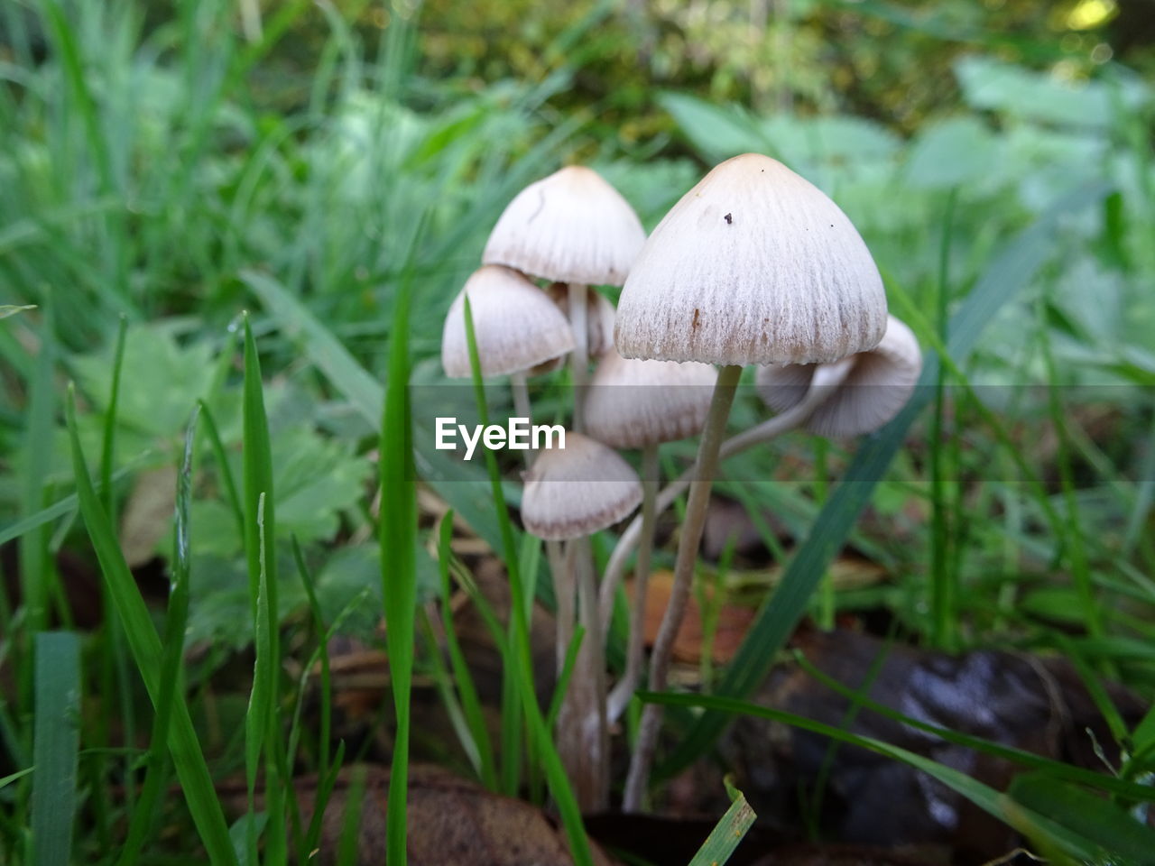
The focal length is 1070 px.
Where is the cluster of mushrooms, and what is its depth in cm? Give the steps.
Pixel: (669, 384)
Edges: (581, 805), (747, 153)
Size in the image = √((747 - 581)² + (805 - 153)²) = 673 px
Actual size ≈ 8.7 cm
Distance = focal length × actual size / size in the image = 1070 × 8.7 / 673 = 13.8 cm
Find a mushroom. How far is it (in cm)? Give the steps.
Pixel: (739, 316)
Edges: (623, 805), (780, 168)
Size in the image = √((780 - 623)² + (805 - 168)²) = 656 px
Actual size ≈ 7.1 cm
Distance = focal length × actual size / size in the image = 1070 × 7.1 / 656 = 11.6 cm
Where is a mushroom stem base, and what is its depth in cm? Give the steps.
Pixel: (681, 580)
Edges: (630, 808), (730, 365)
Size in the image = √((730 - 630)² + (808 - 365)²) = 454 px
Actual size ≈ 5.9 cm
Distance = focal length × actual size / size in the image = 1070 × 5.9 / 454 = 13.9 cm
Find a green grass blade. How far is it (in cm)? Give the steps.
Pixel: (870, 474)
Edges: (667, 775), (1096, 184)
Size in the image = √((1096 - 667)² + (775 - 184)²) = 730 px
Actual size ≈ 10.8 cm
Distance = focal length × actual size / size in the image = 1070 × 10.8 / 730 = 15.8 cm
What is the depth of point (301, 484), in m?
0.165
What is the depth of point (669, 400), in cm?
14.1
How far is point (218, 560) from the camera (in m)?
0.156
